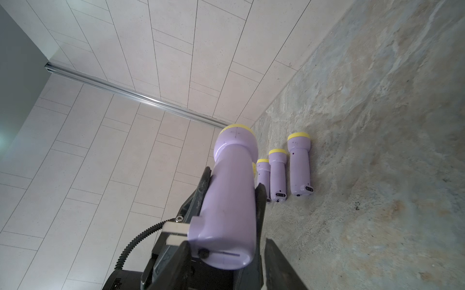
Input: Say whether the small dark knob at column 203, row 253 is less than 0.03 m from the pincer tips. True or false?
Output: True
